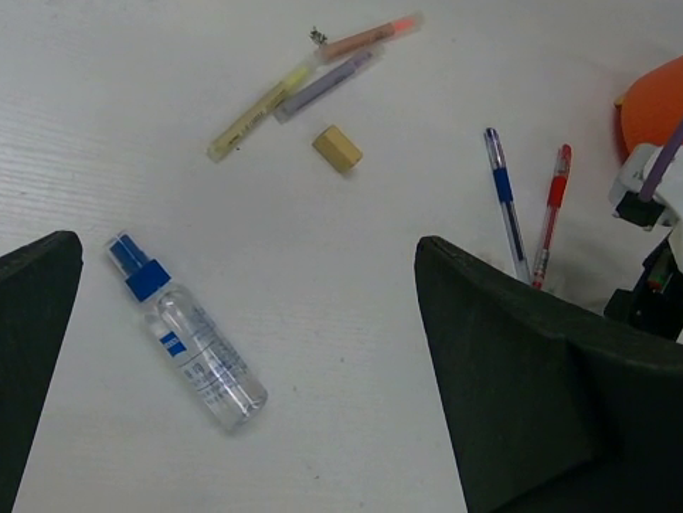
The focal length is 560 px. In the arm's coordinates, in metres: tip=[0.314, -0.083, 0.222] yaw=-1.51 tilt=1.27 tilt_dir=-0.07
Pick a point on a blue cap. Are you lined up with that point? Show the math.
Blue cap: pixel (146, 275)
Where the gripper would land if lowered vertically: (122, 322)
Error right in the picture ≈ 0.009 m
Error up in the picture ≈ 0.025 m
Picture right, in the arm's axes = (cos(yaw), sin(yaw)) = (cos(-1.51), sin(-1.51)) = (0.061, -0.998)
Picture up, in the arm's axes = (-sin(yaw), cos(yaw)) = (0.998, 0.061)
Move = error right × picture right + error up × picture up = 0.009 × (0.061, -0.998) + 0.025 × (0.998, 0.061) = (0.025, -0.007) m
Target = tip + move = (0.314, -0.083) + (0.025, -0.007) = (0.339, -0.090) m
Length of the move = √(0.025² + (-0.007)²) = 0.026 m
Lined up (within 0.02 m)? 0.026 ≥ 0.02, so no
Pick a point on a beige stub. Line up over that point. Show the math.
Beige stub: pixel (332, 143)
Where the gripper would land if lowered vertically: (122, 322)
Error right in the picture ≈ 0.133 m
Error up in the picture ≈ 0.128 m
Picture right, in the arm's axes = (cos(yaw), sin(yaw)) = (cos(-1.51), sin(-1.51)) = (0.061, -0.998)
Picture up, in the arm's axes = (-sin(yaw), cos(yaw)) = (0.998, 0.061)
Move = error right × picture right + error up × picture up = 0.133 × (0.061, -0.998) + 0.128 × (0.998, 0.061) = (0.136, -0.125) m
Target = tip + move = (0.314, -0.083) + (0.136, -0.125) = (0.450, -0.208) m
Length of the move = √(0.136² + (-0.125)²) = 0.185 m
Lined up before moving (within 0.02 m)? 0.185 ≥ 0.02, so no
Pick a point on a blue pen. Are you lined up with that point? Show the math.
Blue pen: pixel (495, 152)
Where the gripper would land if lowered vertically: (122, 322)
Error right in the picture ≈ 0.298 m
Error up in the picture ≈ 0.153 m
Picture right, in the arm's axes = (cos(yaw), sin(yaw)) = (cos(-1.51), sin(-1.51)) = (0.061, -0.998)
Picture up, in the arm's axes = (-sin(yaw), cos(yaw)) = (0.998, 0.061)
Move = error right × picture right + error up × picture up = 0.298 × (0.061, -0.998) + 0.153 × (0.998, 0.061) = (0.171, -0.288) m
Target = tip + move = (0.314, -0.083) + (0.171, -0.288) = (0.485, -0.371) m
Length of the move = √(0.171² + (-0.288)²) = 0.335 m
Lined up (within 0.02 m)? 0.335 ≥ 0.02, so no
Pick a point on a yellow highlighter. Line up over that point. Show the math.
Yellow highlighter: pixel (296, 77)
Where the gripper would land if lowered vertically: (122, 322)
Error right in the picture ≈ 0.114 m
Error up in the picture ≈ 0.186 m
Picture right, in the arm's axes = (cos(yaw), sin(yaw)) = (cos(-1.51), sin(-1.51)) = (0.061, -0.998)
Picture up, in the arm's axes = (-sin(yaw), cos(yaw)) = (0.998, 0.061)
Move = error right × picture right + error up × picture up = 0.114 × (0.061, -0.998) + 0.186 × (0.998, 0.061) = (0.193, -0.102) m
Target = tip + move = (0.314, -0.083) + (0.193, -0.102) = (0.507, -0.185) m
Length of the move = √(0.193² + (-0.102)²) = 0.218 m
Lined up before moving (within 0.02 m)? 0.218 ≥ 0.02, so no
